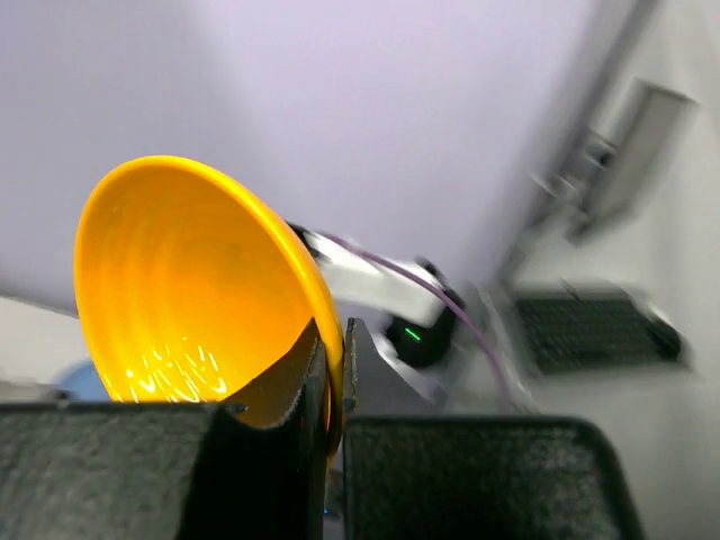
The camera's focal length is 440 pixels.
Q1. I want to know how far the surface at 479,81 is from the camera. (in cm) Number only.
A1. 71.6

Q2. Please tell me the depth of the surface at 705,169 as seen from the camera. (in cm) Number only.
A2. 80.5

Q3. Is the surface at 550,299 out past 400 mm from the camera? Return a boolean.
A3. True

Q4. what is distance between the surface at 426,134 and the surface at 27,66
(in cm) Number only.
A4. 67.9

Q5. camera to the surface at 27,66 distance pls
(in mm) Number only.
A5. 727

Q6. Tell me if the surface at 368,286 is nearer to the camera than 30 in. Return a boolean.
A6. True

